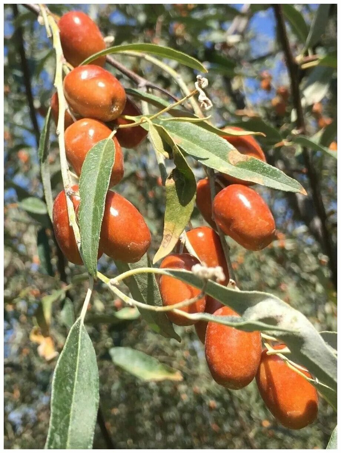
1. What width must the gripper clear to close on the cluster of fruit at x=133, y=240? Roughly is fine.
~6 cm
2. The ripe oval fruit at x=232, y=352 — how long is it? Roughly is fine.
~2 cm
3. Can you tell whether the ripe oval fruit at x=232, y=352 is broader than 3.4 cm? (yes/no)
No
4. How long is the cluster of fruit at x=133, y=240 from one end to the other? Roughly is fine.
~13 cm
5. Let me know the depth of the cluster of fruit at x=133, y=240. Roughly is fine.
~19 cm
